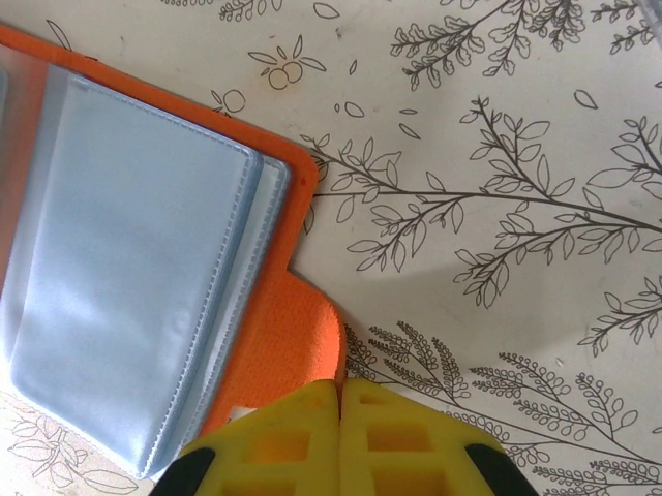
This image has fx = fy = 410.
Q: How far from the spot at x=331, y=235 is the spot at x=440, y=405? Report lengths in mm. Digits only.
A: 52
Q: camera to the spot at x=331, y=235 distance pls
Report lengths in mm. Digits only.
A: 102
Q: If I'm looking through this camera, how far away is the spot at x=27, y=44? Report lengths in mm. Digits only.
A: 110
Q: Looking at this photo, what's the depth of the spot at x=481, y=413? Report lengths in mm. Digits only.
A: 101
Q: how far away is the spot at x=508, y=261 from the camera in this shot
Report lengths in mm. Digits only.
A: 94
